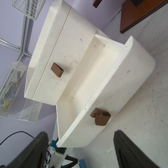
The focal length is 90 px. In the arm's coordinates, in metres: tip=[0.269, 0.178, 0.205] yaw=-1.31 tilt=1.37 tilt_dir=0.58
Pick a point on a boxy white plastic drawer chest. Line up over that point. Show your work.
Boxy white plastic drawer chest: pixel (63, 58)
Going straight down, the gripper lands at: (167, 154)
Error right in the picture ≈ -0.059 m
Error up in the picture ≈ 0.183 m
Picture right, in the arm's axes = (cos(yaw), sin(yaw)) = (cos(-1.31), sin(-1.31)) = (0.258, -0.966)
Picture up, in the arm's axes = (-sin(yaw), cos(yaw)) = (0.966, 0.258)
Move = error right × picture right + error up × picture up = -0.059 × (0.258, -0.966) + 0.183 × (0.966, 0.258) = (0.162, 0.104) m
Goal = tip + move = (0.269, 0.178) + (0.162, 0.104) = (0.431, 0.282) m
Length of the move = √(0.162² + 0.104²) = 0.193 m
Lined up before moving (within 0.02 m)? 0.193 ≥ 0.02, so no
